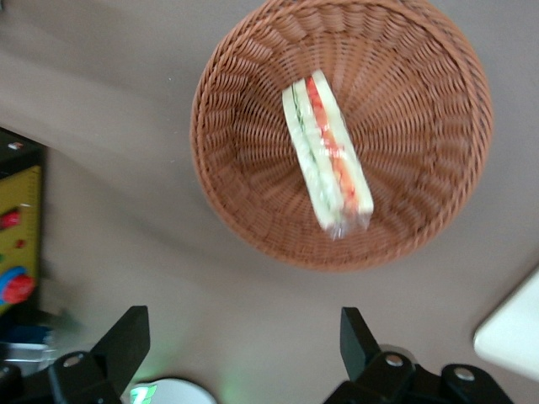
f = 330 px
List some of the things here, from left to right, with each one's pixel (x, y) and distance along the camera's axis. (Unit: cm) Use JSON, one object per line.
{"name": "yellow black control box", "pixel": [21, 159], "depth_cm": 39.5}
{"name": "wrapped sandwich", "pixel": [338, 191], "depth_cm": 27.8}
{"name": "brown wicker basket", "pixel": [412, 93], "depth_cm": 33.4}
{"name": "white plastic object", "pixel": [509, 339], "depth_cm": 45.8}

